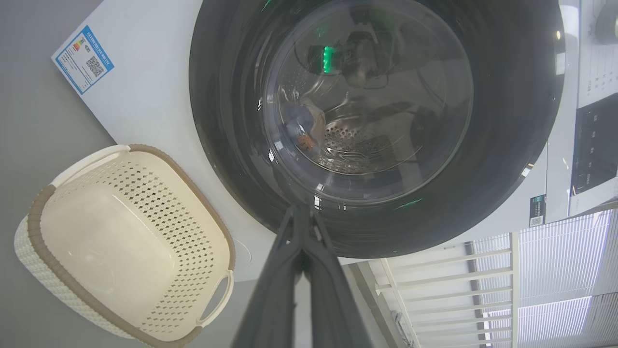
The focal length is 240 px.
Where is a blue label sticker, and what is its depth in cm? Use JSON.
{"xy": [84, 62], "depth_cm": 36.3}
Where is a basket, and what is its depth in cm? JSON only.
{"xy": [125, 244], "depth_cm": 43.4}
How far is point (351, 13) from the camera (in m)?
0.294
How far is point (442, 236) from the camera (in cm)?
37.5
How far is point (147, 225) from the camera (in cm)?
47.5
